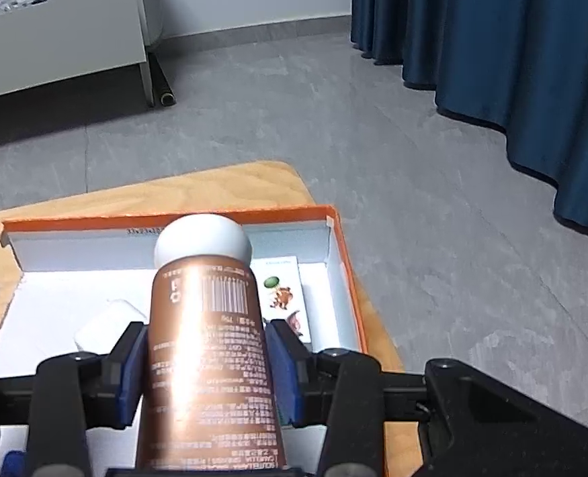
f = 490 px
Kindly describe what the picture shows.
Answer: A gripper with blue pads holds a brown, white-capped container above an open box on a wooden surface, with a grey floor and a dark blue curtain in the background.
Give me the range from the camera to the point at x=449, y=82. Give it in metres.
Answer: Approx. 1.208 m
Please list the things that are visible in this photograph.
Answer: The photograph shows a brown bottle with a white cap, a black and blue gripper, a shallow open box, a small card-like item with cartoon pictures, a white object, a wooden surface, a grey floor, a dark blue curtain and part of a pale piece of furniture.
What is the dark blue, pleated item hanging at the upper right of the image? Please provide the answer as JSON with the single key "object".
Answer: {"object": "curtain"}
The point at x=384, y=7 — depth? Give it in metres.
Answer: Approx. 1.378 m
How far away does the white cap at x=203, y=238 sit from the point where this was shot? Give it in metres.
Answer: Approx. 0.135 m
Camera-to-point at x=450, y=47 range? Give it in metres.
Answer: Approx. 1.155 m
